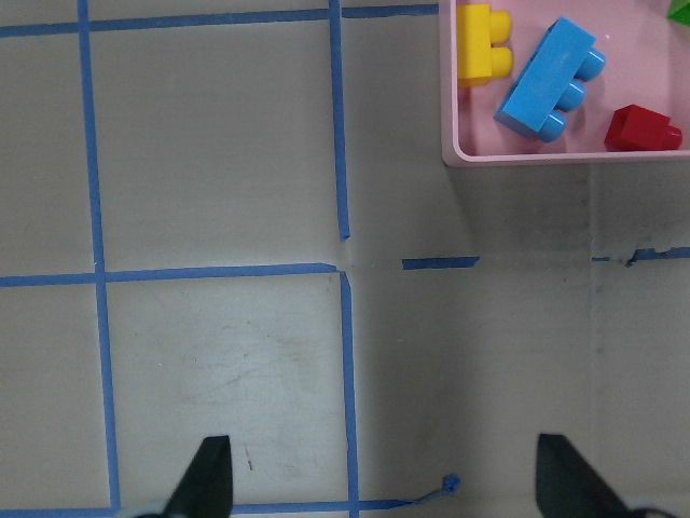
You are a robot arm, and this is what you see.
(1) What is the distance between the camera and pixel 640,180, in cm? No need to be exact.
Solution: 47 centimetres
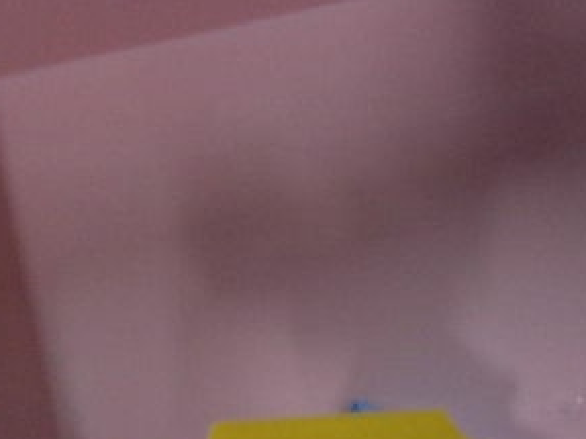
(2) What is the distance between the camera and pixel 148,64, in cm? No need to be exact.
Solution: 24 centimetres
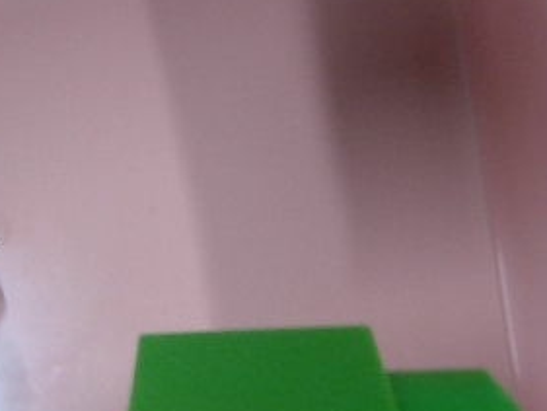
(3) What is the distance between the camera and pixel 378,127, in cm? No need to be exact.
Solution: 26 centimetres
